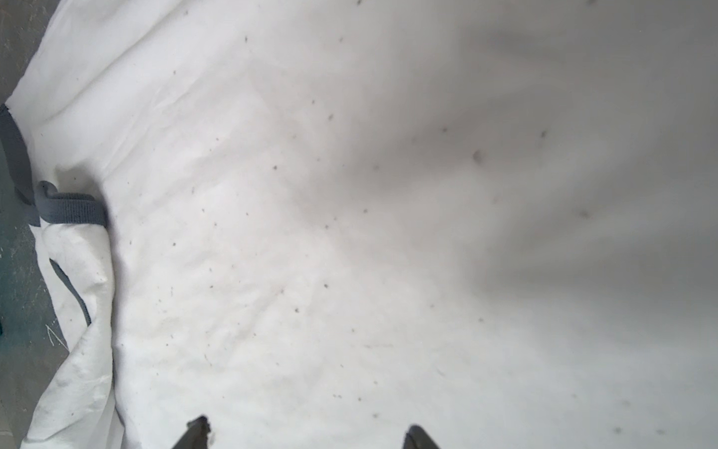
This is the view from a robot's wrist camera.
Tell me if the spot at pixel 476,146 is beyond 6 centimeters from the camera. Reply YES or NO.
YES
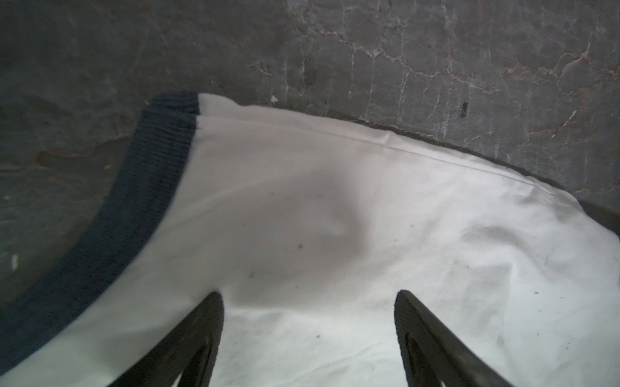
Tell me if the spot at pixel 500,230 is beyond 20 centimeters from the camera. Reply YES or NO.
NO
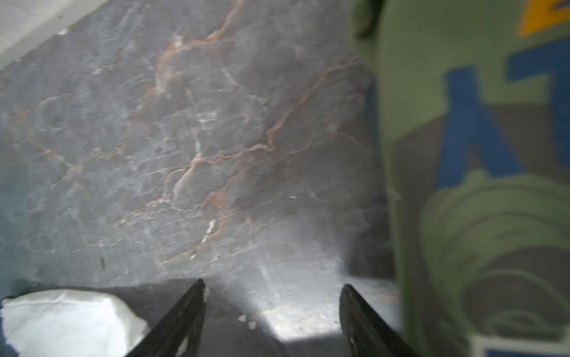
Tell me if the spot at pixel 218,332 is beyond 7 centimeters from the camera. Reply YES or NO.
YES
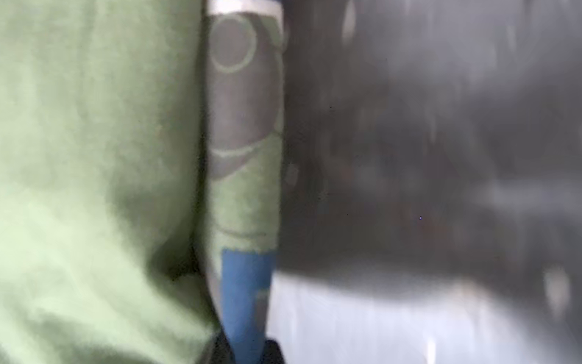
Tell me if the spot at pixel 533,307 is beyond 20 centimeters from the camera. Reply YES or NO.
NO
